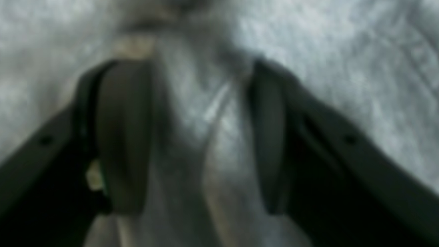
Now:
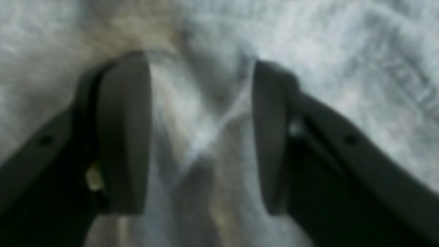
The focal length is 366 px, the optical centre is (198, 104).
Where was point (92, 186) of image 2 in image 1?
on the gripper
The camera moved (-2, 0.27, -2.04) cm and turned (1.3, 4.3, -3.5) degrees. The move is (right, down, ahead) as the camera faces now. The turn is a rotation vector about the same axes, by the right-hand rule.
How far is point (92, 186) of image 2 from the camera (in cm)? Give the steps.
Match in image 1: it moves with the camera, so can't triangulate
Estimated depth: about 9.4 cm
